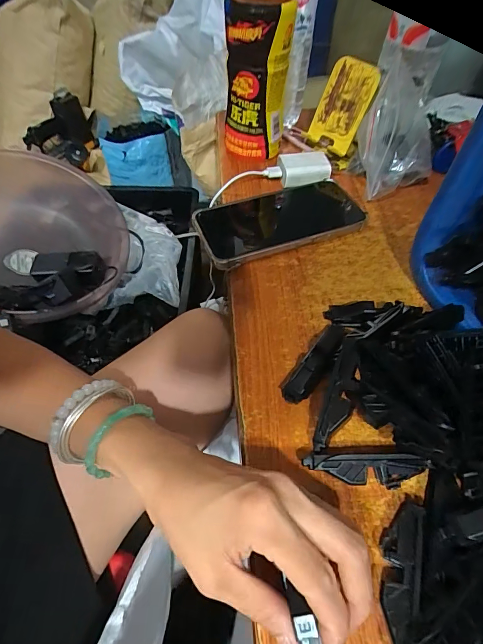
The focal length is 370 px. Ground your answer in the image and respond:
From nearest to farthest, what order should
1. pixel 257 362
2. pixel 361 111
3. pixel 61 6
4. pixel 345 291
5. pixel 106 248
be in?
pixel 257 362, pixel 345 291, pixel 361 111, pixel 106 248, pixel 61 6

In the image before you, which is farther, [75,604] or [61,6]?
[61,6]

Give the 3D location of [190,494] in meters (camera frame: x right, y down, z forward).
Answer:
(-0.026, 0.089, 0.189)

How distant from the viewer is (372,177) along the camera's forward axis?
1.285ft

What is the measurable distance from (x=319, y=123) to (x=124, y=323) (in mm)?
492

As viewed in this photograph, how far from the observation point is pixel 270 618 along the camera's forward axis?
0.176 meters

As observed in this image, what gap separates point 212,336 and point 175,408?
0.231 ft

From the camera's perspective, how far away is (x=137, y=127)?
36.87 inches

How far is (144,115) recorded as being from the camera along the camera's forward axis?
2.965ft

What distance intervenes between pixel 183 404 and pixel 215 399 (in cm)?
2.9

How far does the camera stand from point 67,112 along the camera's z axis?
1073 mm

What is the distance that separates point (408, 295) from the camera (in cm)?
33.3

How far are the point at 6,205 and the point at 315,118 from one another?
721mm

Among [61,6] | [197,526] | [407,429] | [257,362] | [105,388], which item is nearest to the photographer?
[197,526]

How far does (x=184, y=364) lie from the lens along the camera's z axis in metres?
0.321

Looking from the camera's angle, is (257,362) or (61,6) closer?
(257,362)

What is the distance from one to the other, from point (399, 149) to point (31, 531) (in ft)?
1.645

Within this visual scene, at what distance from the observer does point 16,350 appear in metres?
0.278

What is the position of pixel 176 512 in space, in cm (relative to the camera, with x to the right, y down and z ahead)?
(-3.4, 9.8, 18.9)

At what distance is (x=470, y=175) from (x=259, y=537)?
0.269 m

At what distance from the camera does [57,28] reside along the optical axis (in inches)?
39.84

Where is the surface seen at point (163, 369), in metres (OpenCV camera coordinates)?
(-0.067, 0.041, 0.318)

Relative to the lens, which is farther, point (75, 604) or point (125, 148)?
point (125, 148)
